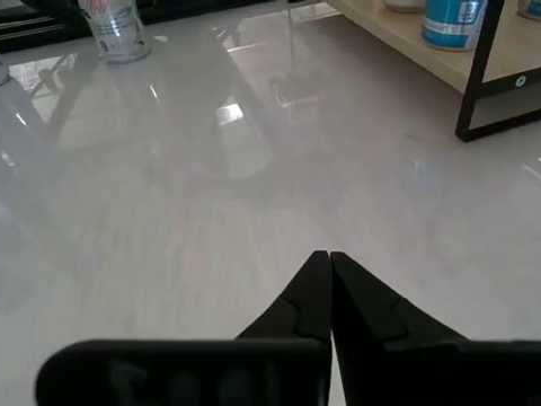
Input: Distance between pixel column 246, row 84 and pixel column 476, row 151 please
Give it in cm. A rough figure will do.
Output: 22 cm
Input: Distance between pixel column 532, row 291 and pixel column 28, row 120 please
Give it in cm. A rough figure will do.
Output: 43 cm
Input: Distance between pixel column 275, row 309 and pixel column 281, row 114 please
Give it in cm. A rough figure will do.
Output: 27 cm
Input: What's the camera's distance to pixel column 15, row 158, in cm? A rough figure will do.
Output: 32 cm
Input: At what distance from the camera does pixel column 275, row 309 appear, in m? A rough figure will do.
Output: 0.07 m
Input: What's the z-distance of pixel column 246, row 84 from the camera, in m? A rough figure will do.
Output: 0.37 m
